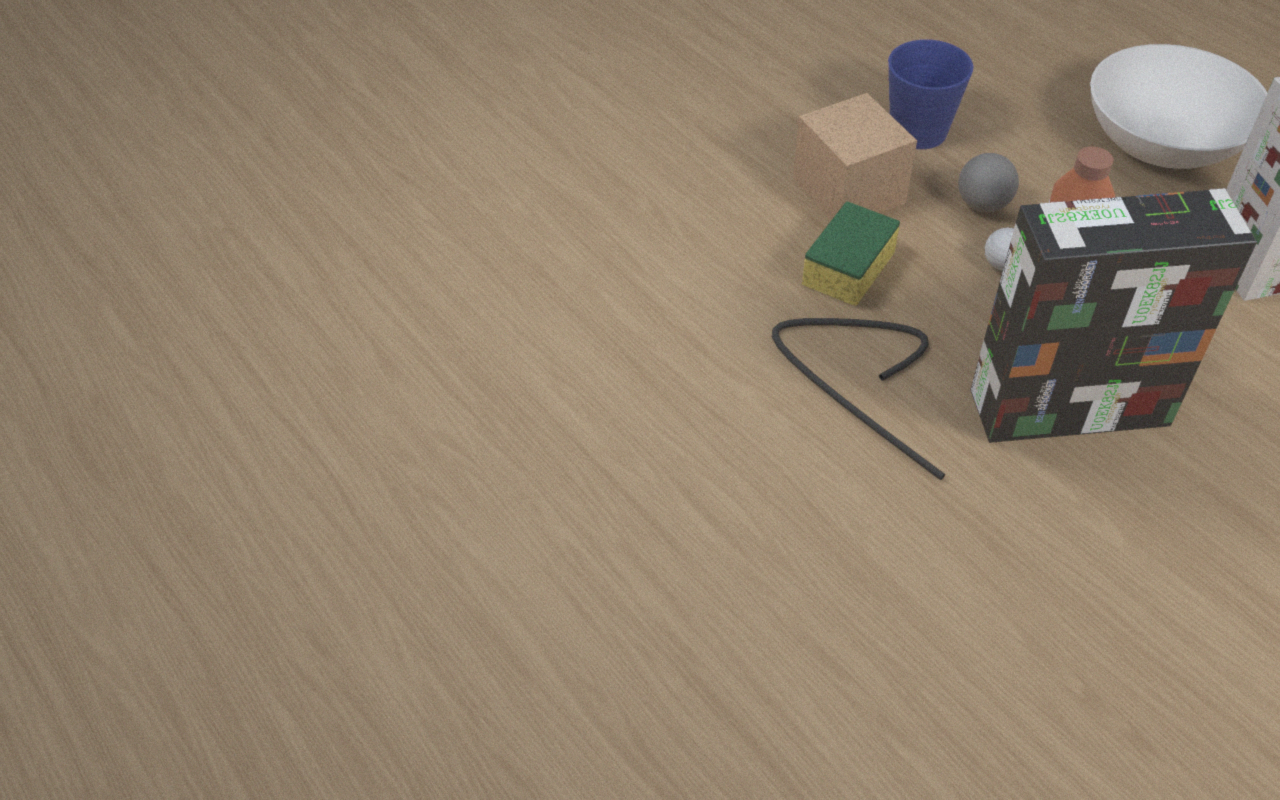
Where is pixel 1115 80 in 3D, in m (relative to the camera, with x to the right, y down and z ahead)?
(0.495, -0.332, 1.343)

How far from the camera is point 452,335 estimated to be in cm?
116.8

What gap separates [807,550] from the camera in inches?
39.83

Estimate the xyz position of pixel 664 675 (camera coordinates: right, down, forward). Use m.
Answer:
(0.018, 0.201, 0.943)

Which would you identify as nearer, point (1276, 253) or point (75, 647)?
point (75, 647)

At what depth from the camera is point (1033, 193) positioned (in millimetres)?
1280

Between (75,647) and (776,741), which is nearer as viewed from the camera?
(776,741)

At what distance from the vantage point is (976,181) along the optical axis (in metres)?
1.226

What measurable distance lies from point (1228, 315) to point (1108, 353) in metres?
0.238

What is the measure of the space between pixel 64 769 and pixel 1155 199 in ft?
2.905

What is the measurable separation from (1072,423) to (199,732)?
72.1 cm

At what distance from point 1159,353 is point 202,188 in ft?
3.009

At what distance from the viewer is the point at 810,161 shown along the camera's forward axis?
125.3cm

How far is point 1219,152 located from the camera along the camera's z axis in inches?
48.62

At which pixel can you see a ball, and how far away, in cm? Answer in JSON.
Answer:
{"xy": [988, 182], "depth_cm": 122.2}

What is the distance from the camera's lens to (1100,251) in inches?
36.26

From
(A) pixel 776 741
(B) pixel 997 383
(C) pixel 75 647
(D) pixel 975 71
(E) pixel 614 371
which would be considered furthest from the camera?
(D) pixel 975 71

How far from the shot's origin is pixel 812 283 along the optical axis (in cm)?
119.1
